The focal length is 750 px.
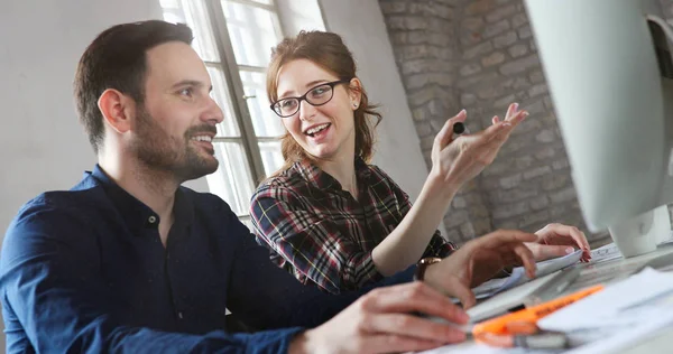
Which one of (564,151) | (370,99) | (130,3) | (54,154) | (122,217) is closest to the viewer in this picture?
(122,217)

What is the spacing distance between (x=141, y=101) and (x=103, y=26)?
0.87 meters

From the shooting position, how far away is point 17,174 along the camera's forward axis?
5.18ft

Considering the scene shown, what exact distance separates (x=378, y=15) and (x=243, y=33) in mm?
1170

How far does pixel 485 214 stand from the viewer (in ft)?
14.7

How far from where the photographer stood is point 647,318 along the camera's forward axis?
0.44 metres

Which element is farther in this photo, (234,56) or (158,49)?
(234,56)

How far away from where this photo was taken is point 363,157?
1.89m

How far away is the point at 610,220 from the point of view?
0.70m

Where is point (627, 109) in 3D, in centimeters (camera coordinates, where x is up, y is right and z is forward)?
(6, 25, 66)

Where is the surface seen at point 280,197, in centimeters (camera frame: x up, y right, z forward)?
(-4, -11, 150)

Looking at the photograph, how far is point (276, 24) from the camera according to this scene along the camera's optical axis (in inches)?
133

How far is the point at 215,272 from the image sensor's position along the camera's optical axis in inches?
46.5

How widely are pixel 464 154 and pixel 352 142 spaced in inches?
30.2

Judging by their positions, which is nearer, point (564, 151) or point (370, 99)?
point (370, 99)

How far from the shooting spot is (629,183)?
0.68 metres

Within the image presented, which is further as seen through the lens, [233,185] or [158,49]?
[233,185]

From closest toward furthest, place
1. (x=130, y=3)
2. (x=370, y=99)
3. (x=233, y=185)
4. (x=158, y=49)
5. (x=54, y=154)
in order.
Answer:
(x=158, y=49), (x=54, y=154), (x=130, y=3), (x=233, y=185), (x=370, y=99)

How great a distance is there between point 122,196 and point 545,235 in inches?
28.2

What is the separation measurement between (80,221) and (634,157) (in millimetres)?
653

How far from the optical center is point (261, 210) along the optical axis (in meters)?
1.49

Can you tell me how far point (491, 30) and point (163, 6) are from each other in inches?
97.3

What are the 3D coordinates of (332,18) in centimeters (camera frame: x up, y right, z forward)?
(75, -2, 356)
